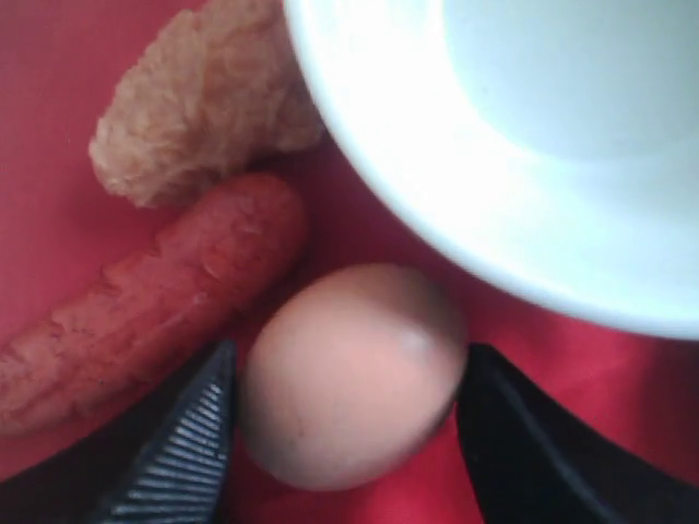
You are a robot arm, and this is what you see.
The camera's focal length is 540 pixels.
* **the brown egg width (real) (cm):** 5.1
* **the red sausage depth estimate (cm):** 12.0
* **viewer distance to the brown egg (cm):** 10.2
